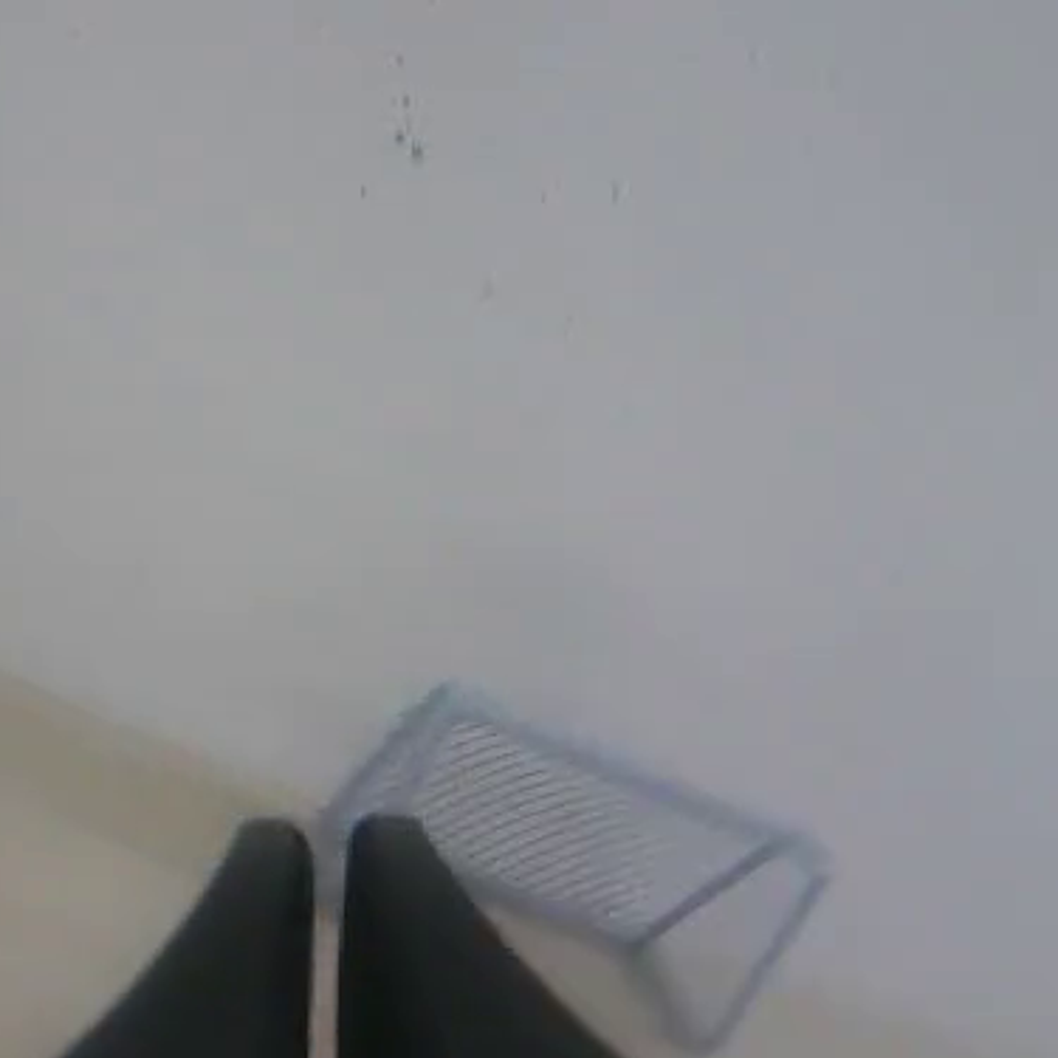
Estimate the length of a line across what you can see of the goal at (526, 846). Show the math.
Actual span ~ 22.9 cm
Endpoints: (353, 771), (777, 956)
Span in pixels = sqrt((777 - 353)**2 + (956 - 771)**2) = 463 px
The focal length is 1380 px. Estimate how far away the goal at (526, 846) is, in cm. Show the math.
Depth = focal length * actual span / span in pixels = 1380 * 22.9 / 463 = 68.3 cm
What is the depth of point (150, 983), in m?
0.085
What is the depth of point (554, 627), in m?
0.714
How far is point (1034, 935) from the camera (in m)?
0.810
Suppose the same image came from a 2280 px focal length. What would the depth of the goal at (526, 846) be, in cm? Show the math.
Depth = focal length * actual span / span in pixels = 2280 * 22.9 / 463 = 112.8 cm
